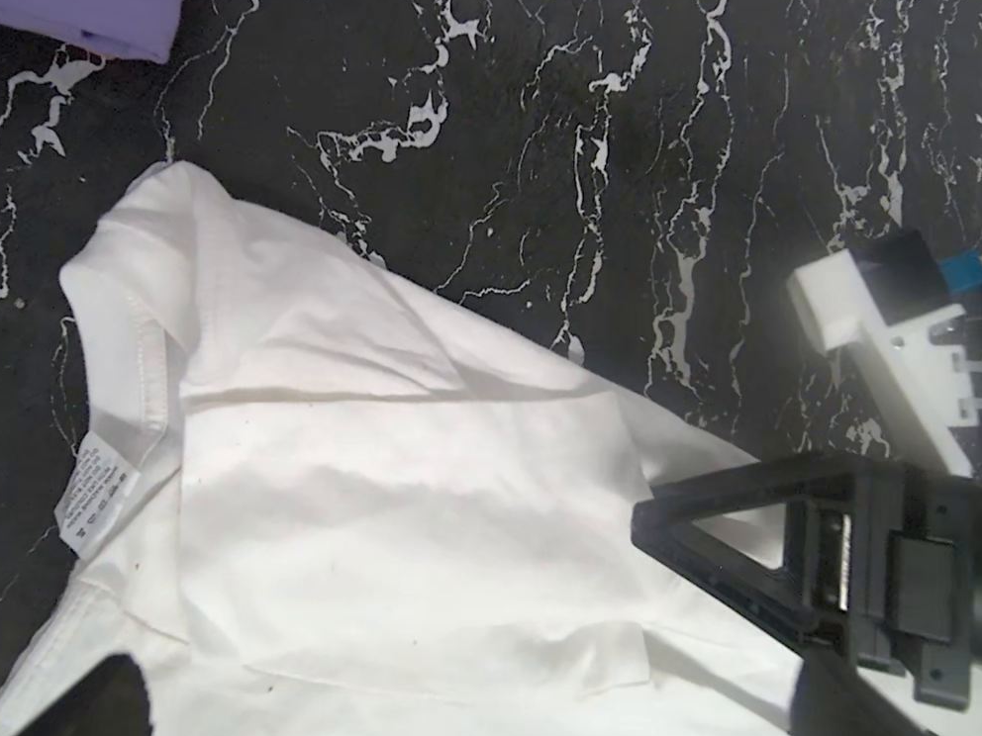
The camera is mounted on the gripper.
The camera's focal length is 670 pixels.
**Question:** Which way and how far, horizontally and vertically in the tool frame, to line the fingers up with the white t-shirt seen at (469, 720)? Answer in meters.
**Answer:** 0.001 m left and 0.172 m down.

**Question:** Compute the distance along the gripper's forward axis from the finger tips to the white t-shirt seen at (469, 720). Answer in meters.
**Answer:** 0.109 m.

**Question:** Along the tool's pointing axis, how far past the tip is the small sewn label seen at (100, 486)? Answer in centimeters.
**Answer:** 11.6 cm.

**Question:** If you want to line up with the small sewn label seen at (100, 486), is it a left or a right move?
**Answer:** Left.

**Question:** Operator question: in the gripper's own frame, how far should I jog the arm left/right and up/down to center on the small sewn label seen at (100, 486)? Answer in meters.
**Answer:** 0.127 m left and 0.064 m down.

